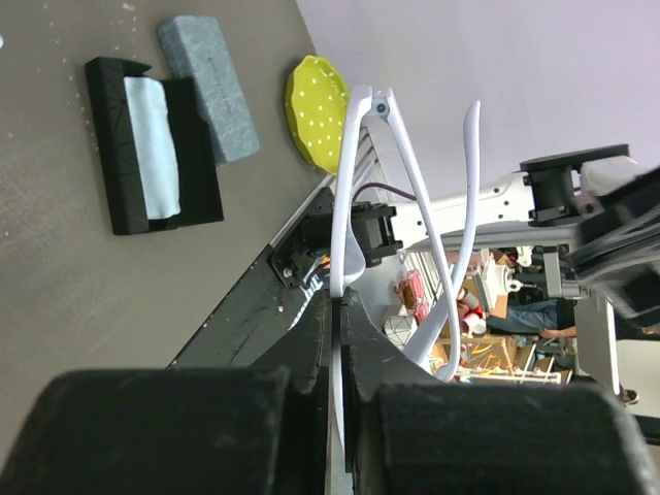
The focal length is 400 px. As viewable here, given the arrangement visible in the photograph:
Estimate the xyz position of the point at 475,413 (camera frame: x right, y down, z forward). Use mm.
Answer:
(11, 13, 32)

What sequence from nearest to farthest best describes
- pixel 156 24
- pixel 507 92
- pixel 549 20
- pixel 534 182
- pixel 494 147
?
1. pixel 156 24
2. pixel 534 182
3. pixel 549 20
4. pixel 507 92
5. pixel 494 147

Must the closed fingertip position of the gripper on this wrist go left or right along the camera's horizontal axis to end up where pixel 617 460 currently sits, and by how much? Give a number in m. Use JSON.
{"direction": "right", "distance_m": 0.020}

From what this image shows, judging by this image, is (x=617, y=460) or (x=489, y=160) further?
(x=489, y=160)

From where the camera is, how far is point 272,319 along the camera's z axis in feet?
1.830

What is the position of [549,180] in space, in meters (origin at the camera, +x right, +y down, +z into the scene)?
(0.284, -0.089, 0.531)

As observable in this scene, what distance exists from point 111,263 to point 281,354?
35.4 cm

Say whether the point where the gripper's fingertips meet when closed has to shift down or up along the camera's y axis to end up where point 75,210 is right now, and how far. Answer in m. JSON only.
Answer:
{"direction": "up", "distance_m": 0.052}

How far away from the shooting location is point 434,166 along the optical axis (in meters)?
0.821

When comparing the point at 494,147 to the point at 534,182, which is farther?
the point at 494,147

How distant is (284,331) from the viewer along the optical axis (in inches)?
22.60

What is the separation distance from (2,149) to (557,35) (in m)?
0.699

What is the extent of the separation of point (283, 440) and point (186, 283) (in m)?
0.439

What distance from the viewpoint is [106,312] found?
373 mm

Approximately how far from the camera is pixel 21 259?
31.9 cm

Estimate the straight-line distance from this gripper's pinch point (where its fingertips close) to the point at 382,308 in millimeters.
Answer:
701

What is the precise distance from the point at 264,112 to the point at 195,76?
14.9 centimetres

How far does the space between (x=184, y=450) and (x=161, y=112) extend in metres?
0.457

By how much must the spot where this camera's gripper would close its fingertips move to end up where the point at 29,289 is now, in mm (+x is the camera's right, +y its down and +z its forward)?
(-249, 14, 173)

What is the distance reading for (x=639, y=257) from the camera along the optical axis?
0.152 m

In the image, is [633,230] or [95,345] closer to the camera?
[633,230]

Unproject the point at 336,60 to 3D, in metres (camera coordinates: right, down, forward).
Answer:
(0.002, -0.342, 0.730)

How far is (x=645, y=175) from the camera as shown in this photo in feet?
0.691

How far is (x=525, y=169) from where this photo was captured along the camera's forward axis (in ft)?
1.792

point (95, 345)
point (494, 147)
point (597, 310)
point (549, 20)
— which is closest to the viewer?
point (95, 345)

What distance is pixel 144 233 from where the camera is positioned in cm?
38.1

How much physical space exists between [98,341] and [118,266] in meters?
0.071
